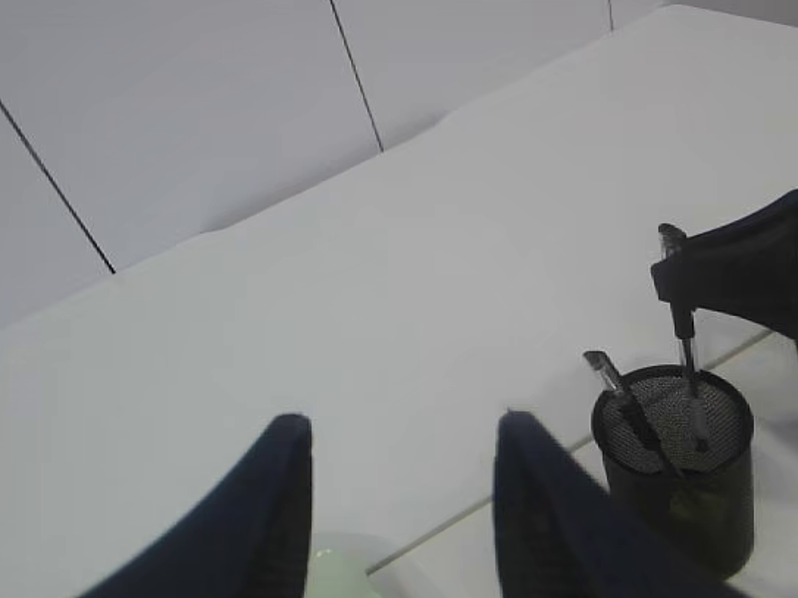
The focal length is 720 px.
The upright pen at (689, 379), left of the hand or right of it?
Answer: From what I can see, right.
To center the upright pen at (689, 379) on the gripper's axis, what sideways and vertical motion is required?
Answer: Move the gripper 17.0 centimeters to the right and 13.5 centimeters down.
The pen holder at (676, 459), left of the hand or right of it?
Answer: From what I can see, right.
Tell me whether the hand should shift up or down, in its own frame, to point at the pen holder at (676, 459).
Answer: In the gripper's frame, pointing straight at the pen holder at (676, 459) requires the gripper to move down.
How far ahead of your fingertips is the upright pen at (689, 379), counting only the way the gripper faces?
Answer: 27.2 centimeters.
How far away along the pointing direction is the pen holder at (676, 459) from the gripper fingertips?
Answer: I'd say 26.1 centimeters.
